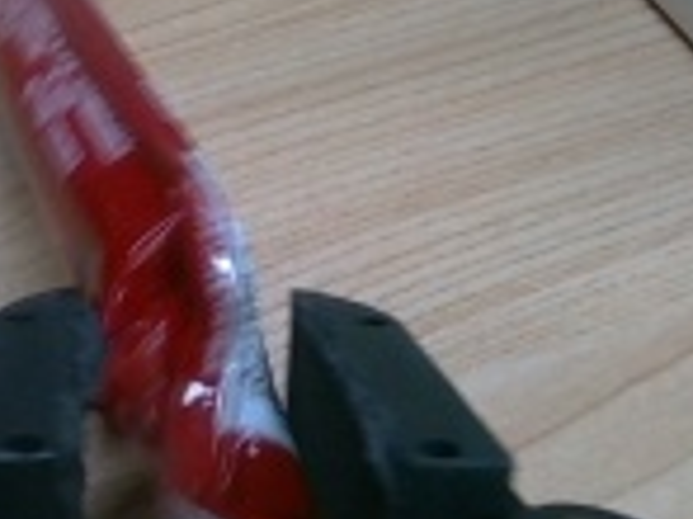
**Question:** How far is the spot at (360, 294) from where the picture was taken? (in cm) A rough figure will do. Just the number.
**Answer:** 14

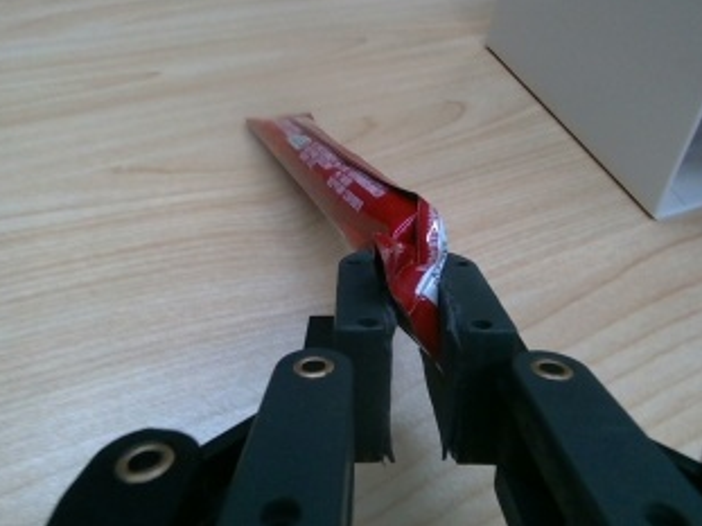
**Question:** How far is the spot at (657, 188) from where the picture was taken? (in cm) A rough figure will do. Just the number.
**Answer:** 17

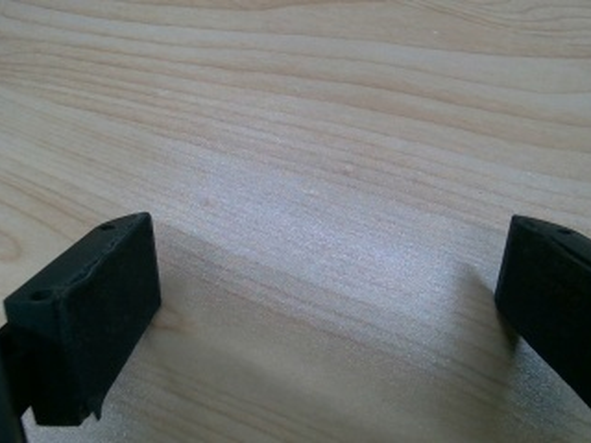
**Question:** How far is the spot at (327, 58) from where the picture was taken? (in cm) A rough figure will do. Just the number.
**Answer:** 14

